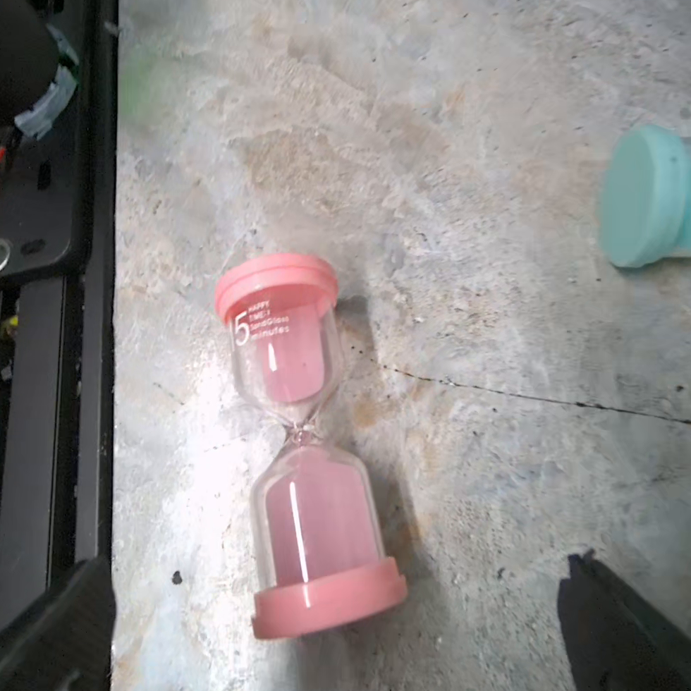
Question: Tell me the sideways distance I'd have to cover to line up with the pink hourglass. I need it in centimeters.
Answer: 0.7 cm left

Question: Tell me the sideways distance I'd have to cover to line up with the black rail. I need it in centimeters.
Answer: 11.6 cm left

Question: How far forward is the black rail, measured from the fingertips along where the gripper points? I need it in centimeters.
Answer: 10.8 cm

